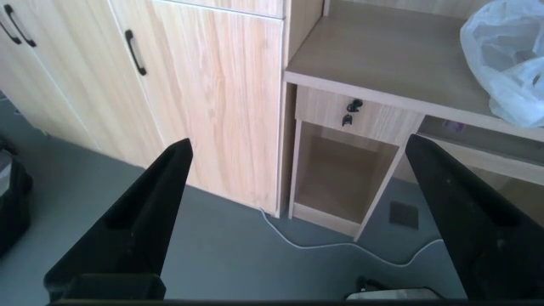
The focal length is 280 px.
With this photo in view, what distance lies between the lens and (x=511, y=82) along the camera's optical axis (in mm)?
457

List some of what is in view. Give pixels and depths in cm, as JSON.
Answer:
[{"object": "bag", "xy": [510, 51], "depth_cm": 55.2}]

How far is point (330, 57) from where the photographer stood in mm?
599

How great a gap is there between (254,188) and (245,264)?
0.816ft

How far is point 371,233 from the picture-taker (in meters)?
0.977

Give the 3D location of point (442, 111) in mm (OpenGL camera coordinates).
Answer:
(315, 85, -509)

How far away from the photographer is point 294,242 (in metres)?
0.954

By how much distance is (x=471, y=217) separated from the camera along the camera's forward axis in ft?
0.287

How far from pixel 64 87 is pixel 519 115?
1129 mm

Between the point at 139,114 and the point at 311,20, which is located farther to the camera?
the point at 139,114

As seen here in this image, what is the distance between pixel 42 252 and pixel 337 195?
96.5cm

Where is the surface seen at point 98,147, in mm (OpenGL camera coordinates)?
(-648, 43, -1071)

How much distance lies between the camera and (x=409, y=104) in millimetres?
521

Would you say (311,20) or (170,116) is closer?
(311,20)

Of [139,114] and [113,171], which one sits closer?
[139,114]

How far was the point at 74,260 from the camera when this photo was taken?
7.3 centimetres

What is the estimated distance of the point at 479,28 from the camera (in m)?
0.598

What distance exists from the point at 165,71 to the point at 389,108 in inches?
20.19
